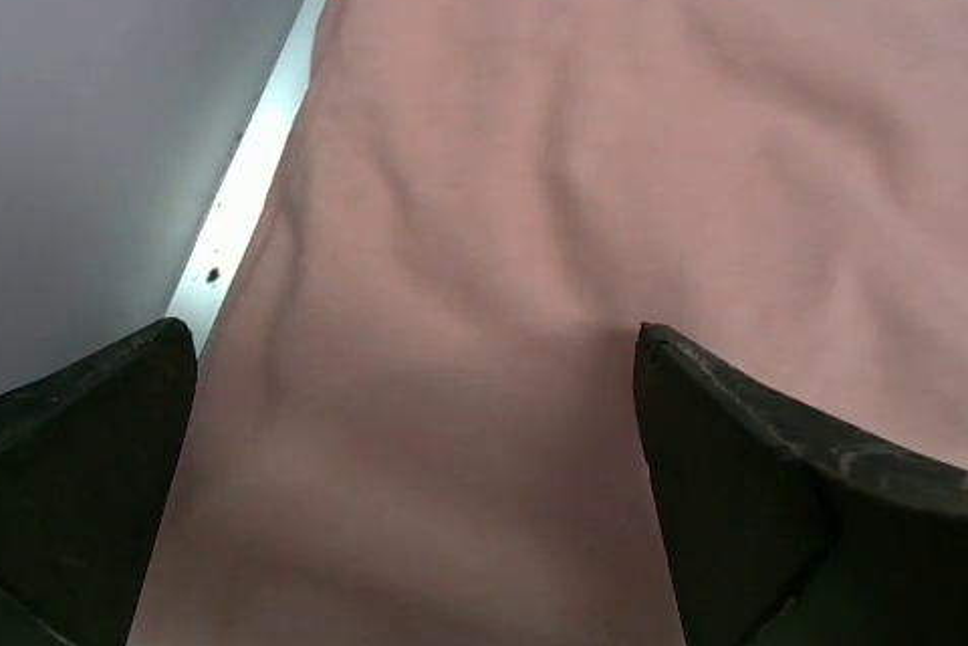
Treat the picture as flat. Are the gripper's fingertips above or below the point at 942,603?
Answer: Above.
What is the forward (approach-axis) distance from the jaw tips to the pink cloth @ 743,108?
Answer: Approx. 43mm.
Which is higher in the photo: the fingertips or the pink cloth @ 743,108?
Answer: The pink cloth @ 743,108.
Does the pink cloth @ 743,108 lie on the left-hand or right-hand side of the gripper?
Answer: Right.
